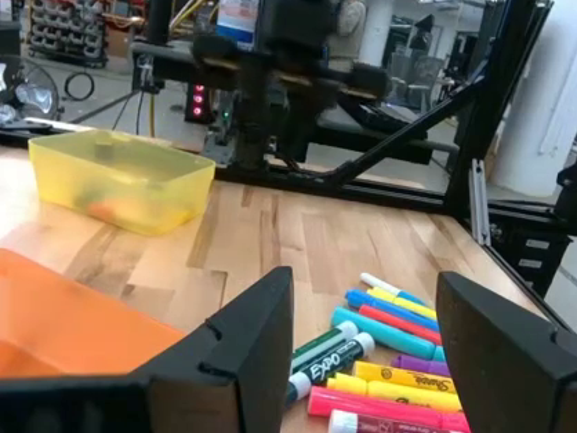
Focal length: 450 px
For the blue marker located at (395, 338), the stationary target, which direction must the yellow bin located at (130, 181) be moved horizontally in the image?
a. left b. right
b. right
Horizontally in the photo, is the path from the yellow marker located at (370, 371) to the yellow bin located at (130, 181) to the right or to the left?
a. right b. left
b. left
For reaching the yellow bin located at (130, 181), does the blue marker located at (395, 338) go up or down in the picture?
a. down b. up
b. up
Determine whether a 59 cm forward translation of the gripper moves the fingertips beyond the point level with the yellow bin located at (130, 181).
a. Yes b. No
a. Yes
